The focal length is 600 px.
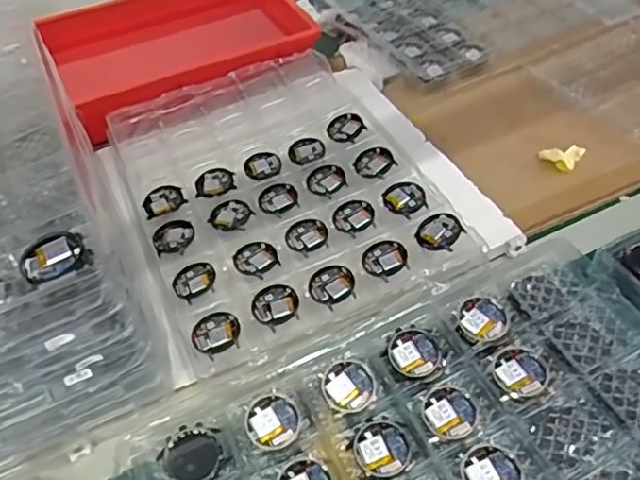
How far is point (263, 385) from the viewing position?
51.2 centimetres

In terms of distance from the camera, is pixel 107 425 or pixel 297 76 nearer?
pixel 107 425

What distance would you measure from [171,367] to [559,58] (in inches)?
28.61

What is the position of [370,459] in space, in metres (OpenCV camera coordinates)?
(0.040, 0.172, 0.467)

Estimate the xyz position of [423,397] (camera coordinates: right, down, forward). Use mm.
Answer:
(86, 131, 495)

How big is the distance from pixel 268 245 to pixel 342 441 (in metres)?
0.22

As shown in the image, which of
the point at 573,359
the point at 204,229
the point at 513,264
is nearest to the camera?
the point at 573,359

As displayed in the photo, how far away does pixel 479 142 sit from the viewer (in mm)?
783

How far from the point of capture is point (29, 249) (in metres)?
0.44

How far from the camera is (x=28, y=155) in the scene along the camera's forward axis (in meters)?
0.53

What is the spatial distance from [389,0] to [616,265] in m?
0.63

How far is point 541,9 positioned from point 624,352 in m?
0.65

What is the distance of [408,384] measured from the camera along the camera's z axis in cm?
51.1

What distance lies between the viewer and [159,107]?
0.80 metres

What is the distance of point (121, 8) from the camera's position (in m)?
1.14

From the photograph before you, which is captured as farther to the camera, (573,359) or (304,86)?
(304,86)

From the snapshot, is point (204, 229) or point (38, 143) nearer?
point (38, 143)

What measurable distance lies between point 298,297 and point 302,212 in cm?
12.3

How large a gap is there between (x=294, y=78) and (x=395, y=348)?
0.48m

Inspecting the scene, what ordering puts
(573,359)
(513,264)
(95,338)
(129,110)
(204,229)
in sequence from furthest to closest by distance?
1. (129,110)
2. (204,229)
3. (513,264)
4. (573,359)
5. (95,338)

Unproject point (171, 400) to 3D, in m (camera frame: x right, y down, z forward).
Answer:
(-0.132, 0.143, 0.530)

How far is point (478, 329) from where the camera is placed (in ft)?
1.72

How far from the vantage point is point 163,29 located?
1142 millimetres
